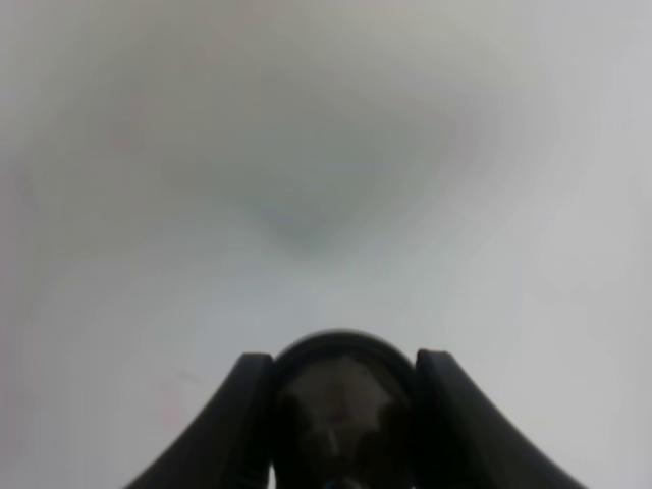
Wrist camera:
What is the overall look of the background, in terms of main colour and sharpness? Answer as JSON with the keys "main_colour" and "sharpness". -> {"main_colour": "pale grey", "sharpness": "blurry"}
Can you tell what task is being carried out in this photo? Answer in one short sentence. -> The view is too blurry to tell what the task is.
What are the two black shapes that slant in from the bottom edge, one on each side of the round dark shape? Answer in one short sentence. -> They are the fingers of the gripper.
How far is the surface at (310, 90) beyond the spot located at (341, 402) as seen from the camera, in centimeters? No need to be exact. Answer in JSON. -> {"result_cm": 10}
Is the surface at (496, 340) in excess of 50 centimetres from the lens? Answer in JSON. -> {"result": false}
